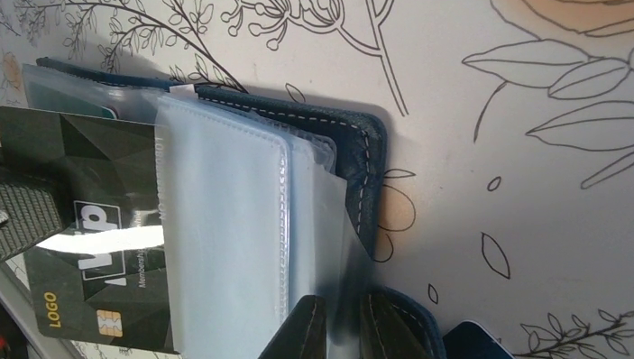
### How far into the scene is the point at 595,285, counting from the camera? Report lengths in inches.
Roughly 2.6 inches

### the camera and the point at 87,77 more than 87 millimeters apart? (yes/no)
Yes

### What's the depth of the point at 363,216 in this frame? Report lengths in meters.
Roughly 0.085 meters

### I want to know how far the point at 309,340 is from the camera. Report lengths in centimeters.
Roughly 7.0 centimeters

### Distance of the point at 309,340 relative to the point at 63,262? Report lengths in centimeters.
Roughly 10.8 centimeters

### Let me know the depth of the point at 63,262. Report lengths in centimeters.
Roughly 13.7 centimeters

